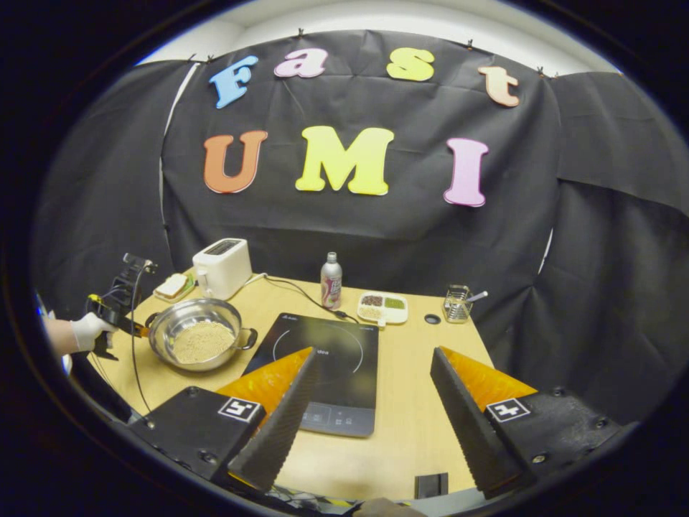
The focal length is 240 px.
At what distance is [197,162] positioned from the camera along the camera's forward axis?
2.847 ft

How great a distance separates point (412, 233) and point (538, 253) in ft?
1.836

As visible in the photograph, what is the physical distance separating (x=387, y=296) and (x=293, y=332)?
1.206ft

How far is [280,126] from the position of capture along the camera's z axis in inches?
31.37

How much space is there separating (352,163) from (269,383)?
2.845ft

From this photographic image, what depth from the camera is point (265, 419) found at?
67 mm

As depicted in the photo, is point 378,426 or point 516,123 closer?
point 378,426

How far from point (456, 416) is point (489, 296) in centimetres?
93.3

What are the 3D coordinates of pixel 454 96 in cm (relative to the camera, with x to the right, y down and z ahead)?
(39.7, -73.3, 61.2)

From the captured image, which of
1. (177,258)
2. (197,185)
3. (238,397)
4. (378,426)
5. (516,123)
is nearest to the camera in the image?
(238,397)

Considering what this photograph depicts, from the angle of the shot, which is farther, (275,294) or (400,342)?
(275,294)

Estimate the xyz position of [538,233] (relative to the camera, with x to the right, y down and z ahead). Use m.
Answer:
(0.769, -0.122, 0.682)

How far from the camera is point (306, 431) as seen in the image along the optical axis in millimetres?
295

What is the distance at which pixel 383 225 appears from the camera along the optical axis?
2.823ft

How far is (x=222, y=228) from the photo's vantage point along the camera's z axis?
38.62 inches

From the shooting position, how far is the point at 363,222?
87.8 cm

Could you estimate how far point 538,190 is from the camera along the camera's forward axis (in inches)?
24.84

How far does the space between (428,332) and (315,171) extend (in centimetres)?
76.6

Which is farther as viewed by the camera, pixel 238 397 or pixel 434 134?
pixel 434 134

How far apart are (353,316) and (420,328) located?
0.688ft

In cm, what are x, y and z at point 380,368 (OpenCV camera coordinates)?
(7.7, 28.9, 47.6)

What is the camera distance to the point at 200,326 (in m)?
0.542

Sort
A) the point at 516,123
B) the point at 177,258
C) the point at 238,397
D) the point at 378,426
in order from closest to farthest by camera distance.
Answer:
the point at 238,397 → the point at 378,426 → the point at 516,123 → the point at 177,258
